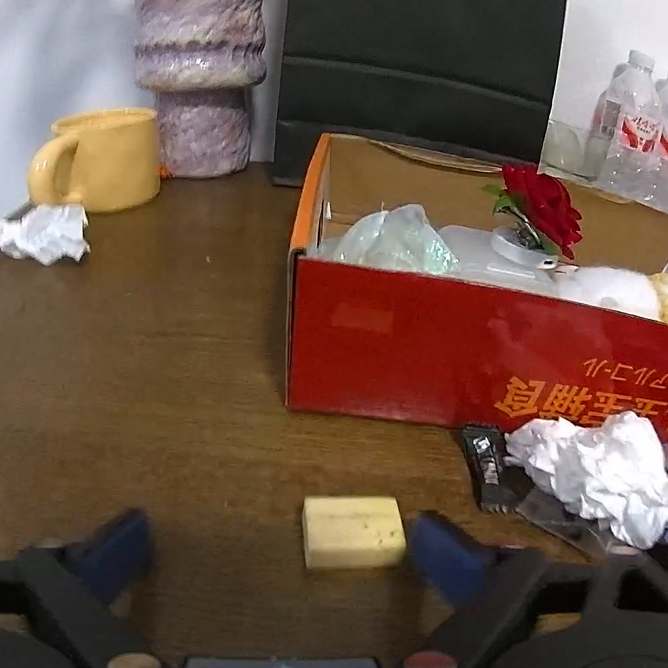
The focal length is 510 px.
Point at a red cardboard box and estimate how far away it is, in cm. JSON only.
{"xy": [416, 347], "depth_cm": 17.8}
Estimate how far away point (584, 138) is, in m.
0.445
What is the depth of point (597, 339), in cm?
16.2
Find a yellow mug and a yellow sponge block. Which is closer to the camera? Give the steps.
Yellow mug: pixel (100, 161), depth ≈ 35.4 cm
Yellow sponge block: pixel (345, 531), depth ≈ 15.0 cm
Compare the depths: 15.0 < 35.4
Closer: yellow sponge block
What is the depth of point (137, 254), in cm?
32.0
